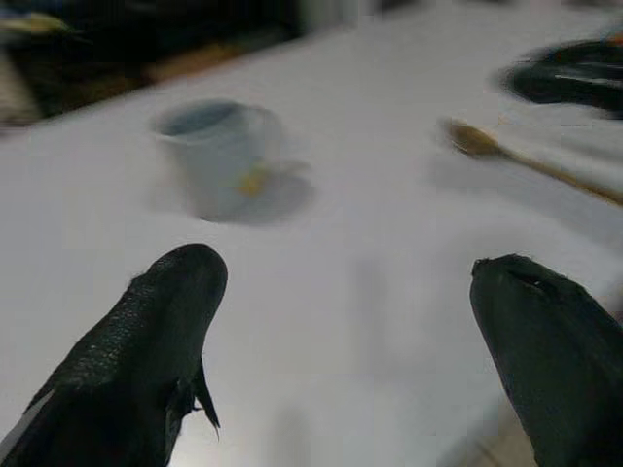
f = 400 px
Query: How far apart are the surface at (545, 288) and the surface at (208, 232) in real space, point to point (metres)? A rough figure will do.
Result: About 0.29 m.
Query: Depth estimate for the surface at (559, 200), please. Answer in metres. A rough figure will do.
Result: About 0.31 m.
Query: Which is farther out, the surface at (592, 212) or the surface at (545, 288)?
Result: The surface at (592, 212).
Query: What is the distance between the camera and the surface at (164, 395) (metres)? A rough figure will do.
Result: About 0.07 m.
